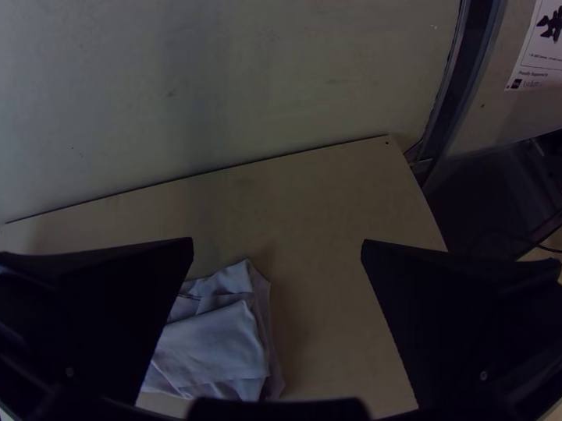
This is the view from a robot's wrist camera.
Does point column 462, row 333 fall at a range of less than 10 cm from the camera?
1: Yes 2: No
1

Does point column 195, row 348 fall at a range of less than 80 cm from the camera?
1: Yes 2: No
1

Does point column 200, row 387 fall at a range of less than 60 cm from the camera?
1: No 2: Yes
2

Does point column 200, row 252 fall at a range of less than 30 cm from the camera?
1: Yes 2: No
2

Does point column 336, row 51 fall at a range of less than 14 cm from the camera?
1: Yes 2: No
2

Does point column 277, row 30 fall at a range of less than 10 cm from the camera?
1: No 2: Yes
1

